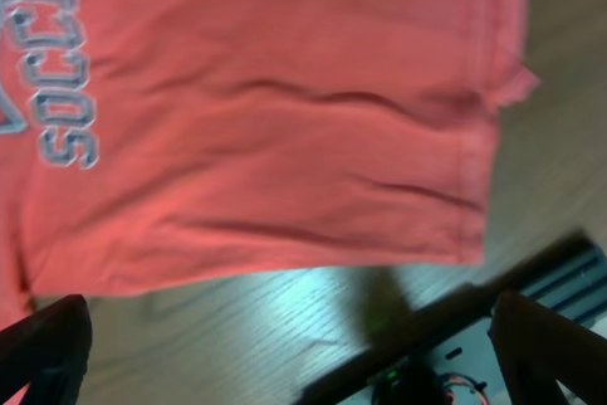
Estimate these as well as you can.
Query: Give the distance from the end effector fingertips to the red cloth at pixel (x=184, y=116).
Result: 11.0 inches
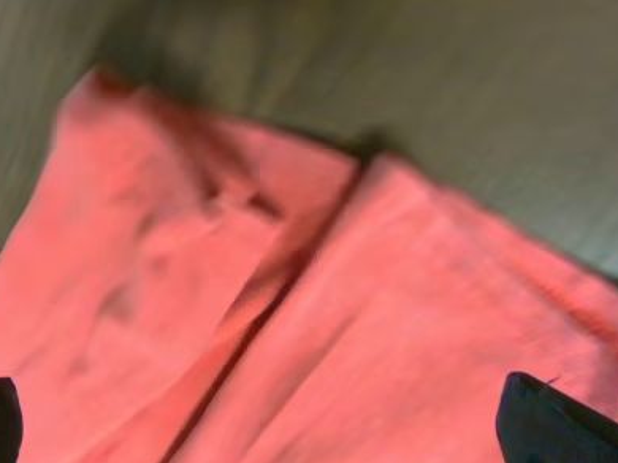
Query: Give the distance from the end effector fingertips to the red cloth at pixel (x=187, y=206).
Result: 3.8 inches
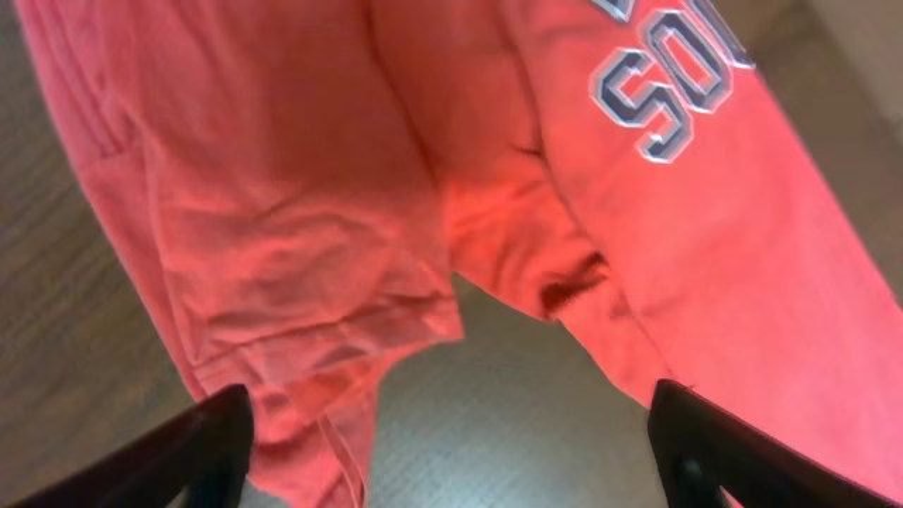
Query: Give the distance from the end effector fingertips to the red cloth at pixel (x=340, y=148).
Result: 5.2 inches
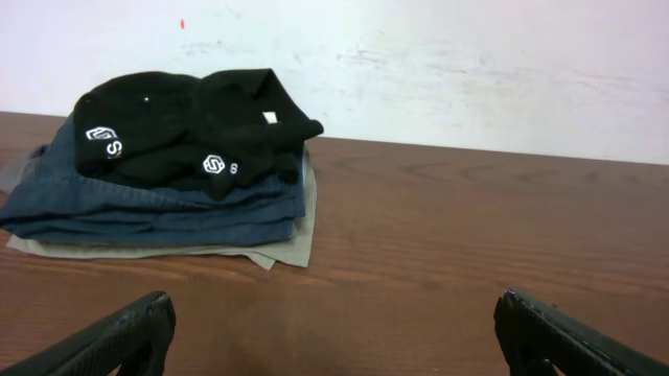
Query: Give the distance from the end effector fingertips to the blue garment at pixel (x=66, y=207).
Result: 11.6 inches
